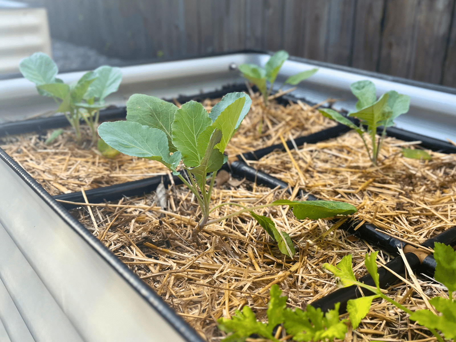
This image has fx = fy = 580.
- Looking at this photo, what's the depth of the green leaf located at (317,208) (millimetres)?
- Estimated at 618 mm.
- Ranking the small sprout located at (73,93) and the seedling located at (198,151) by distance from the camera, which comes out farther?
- The small sprout is more distant.
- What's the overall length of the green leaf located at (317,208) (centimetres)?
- I'd say 8.9 cm.
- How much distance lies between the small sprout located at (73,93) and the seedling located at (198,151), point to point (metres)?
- About 0.333 m apart.
